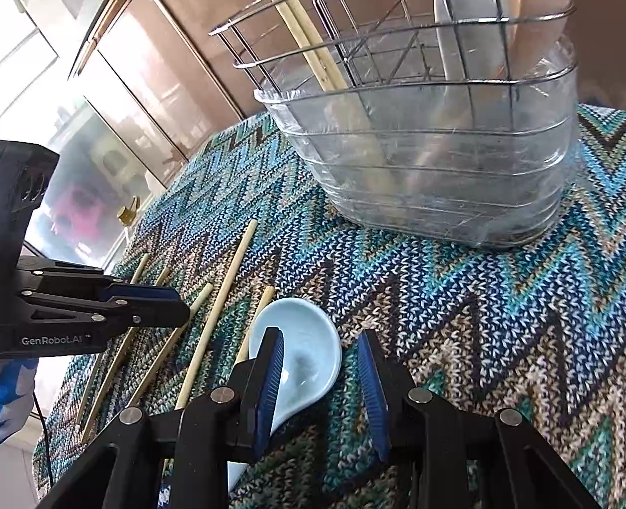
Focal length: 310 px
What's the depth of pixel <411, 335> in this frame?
131 millimetres
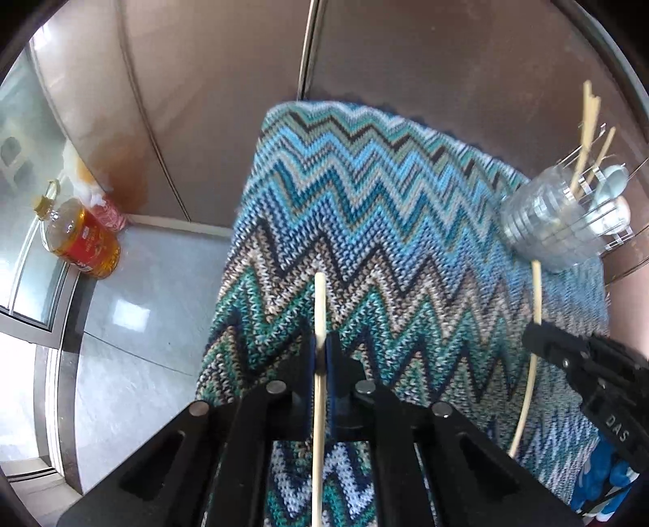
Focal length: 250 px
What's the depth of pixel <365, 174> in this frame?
201 millimetres
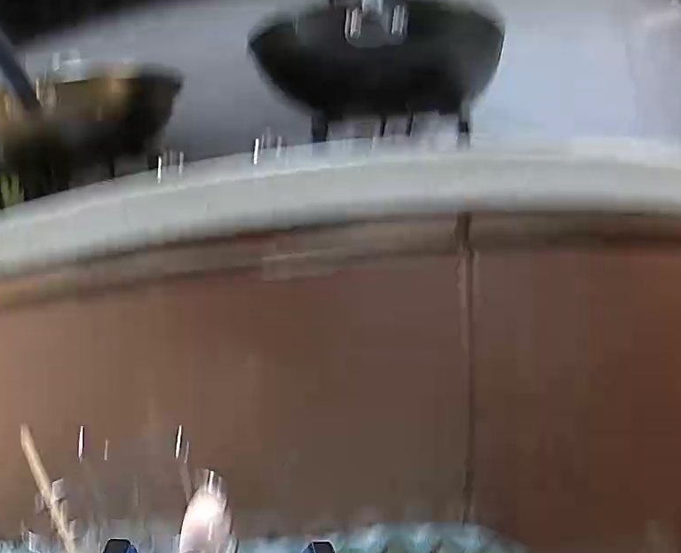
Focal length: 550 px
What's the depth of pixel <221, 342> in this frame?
438 millimetres
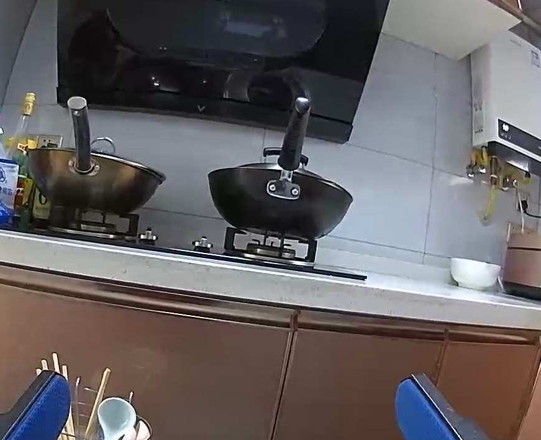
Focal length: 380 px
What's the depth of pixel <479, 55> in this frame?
1222 millimetres
